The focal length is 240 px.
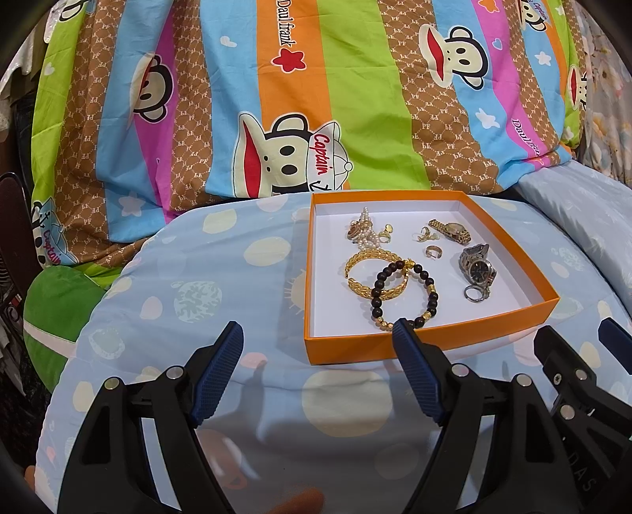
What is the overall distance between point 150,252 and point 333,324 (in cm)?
26.7

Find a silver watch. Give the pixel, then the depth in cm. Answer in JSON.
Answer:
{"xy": [476, 267], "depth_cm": 18.4}

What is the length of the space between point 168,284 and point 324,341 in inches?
7.36

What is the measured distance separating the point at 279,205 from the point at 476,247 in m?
0.26

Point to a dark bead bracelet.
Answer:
(402, 294)

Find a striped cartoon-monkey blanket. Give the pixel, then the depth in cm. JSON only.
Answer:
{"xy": [277, 98], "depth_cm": 37.4}

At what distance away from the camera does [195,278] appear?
228mm

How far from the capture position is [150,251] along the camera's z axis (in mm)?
281

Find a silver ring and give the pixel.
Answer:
[476,294]

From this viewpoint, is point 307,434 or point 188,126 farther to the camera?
point 188,126

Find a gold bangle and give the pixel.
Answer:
(356,273)

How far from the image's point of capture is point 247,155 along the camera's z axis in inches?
15.85

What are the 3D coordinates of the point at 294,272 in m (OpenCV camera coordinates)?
(-0.020, 0.014, 0.227)

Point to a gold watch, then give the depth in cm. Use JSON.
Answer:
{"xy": [451, 231], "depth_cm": 23.9}

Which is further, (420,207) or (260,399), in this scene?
(420,207)

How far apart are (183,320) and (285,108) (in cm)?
38.5

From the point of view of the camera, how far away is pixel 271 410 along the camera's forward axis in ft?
0.41

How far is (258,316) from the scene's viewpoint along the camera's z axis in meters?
0.19

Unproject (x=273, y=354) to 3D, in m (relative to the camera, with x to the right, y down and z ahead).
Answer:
(-0.029, 0.068, 0.159)

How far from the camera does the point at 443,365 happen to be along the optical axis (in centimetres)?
7.3

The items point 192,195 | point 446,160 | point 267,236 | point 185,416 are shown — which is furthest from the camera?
point 192,195

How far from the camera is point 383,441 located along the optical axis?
103mm

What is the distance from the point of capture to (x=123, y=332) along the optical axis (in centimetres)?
17.4
